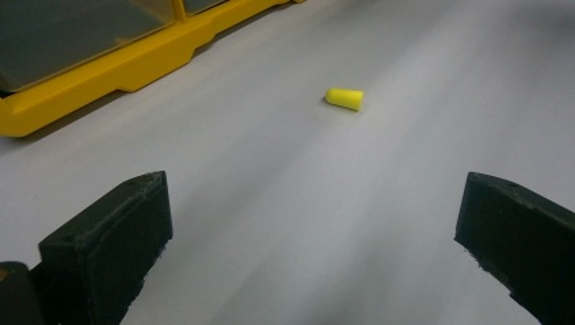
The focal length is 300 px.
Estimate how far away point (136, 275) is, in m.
0.073
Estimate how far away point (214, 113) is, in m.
0.198
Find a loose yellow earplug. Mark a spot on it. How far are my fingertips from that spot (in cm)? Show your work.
Where the fingertips would meet: pixel (312, 182), depth ≈ 11.4 cm
Loose yellow earplug: pixel (345, 99), depth ≈ 19.9 cm
Forward = object depth - fingertip depth = 19.9 - 11.4 = 8.5 cm
Right of the fingertips ≈ 2.9 cm
Down from the fingertips ≈ -5.0 cm
Straight-line distance = √(forward² + right² + down²) = √(8.5² + 2.9² + (-5.0)²) = 10.3 cm
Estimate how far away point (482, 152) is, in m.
0.185
